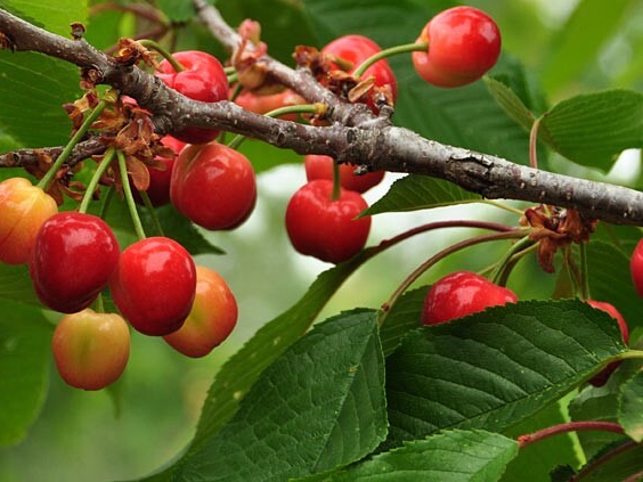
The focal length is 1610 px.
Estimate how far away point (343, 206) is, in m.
0.39
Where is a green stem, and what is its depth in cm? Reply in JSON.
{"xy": [130, 197], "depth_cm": 34.7}
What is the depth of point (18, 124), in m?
0.39
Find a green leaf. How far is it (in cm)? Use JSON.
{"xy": [496, 366], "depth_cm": 34.8}
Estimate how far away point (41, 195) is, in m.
0.34
